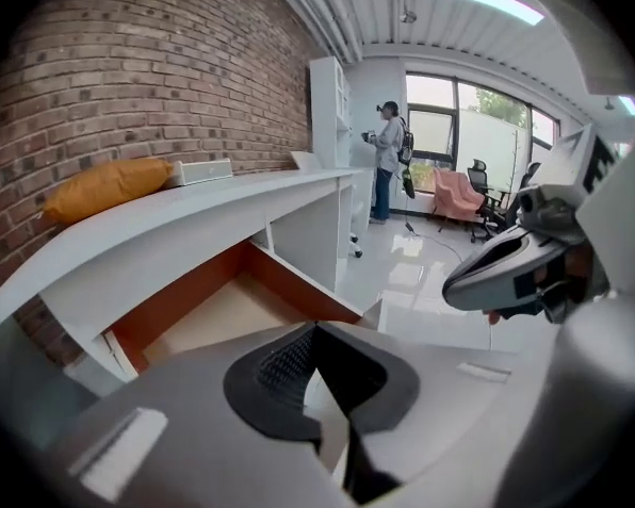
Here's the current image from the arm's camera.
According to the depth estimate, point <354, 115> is 2.100 m from the camera.
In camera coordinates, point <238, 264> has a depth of 0.333 m.
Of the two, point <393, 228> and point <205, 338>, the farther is point <393, 228>.
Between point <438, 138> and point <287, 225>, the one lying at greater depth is point <438, 138>.
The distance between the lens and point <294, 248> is 0.980 m.
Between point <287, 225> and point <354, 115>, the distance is 2.545 m.
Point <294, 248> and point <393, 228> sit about 1.704 m from each other.
